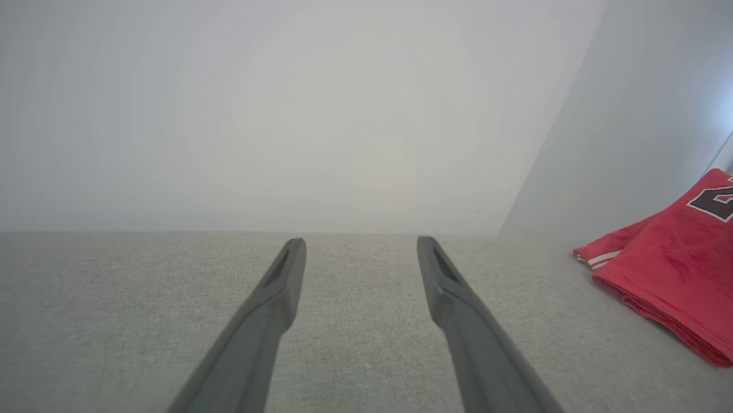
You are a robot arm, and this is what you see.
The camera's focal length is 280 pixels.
- Please report the distance between the lens and the point at [656, 340].
- 234 mm
- Which is at a greater distance from the camera, the point at [658, 329] or the point at [590, 359]?
- the point at [658, 329]
- The point at [634, 377] or the point at [664, 343], farther from camera?
- the point at [664, 343]
- What depth does the camera see the point at [623, 373] at?
- 200 mm
- What is the Euclidean distance between the point at [666, 396] and the point at [590, 359]?
- 57 mm
